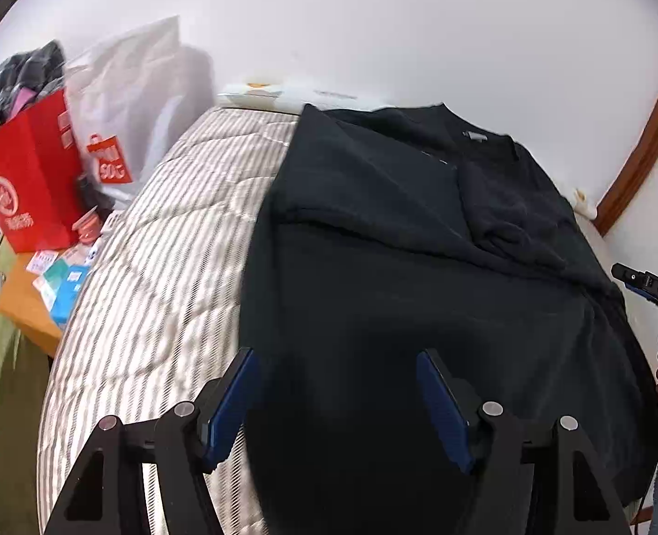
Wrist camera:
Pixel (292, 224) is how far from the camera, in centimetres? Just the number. 20.8
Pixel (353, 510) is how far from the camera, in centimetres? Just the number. 10.1
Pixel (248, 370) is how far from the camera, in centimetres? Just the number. 9.9
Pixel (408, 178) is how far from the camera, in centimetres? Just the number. 28.6
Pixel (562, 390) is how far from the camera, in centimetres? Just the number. 15.3
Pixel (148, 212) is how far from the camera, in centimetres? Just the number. 20.6
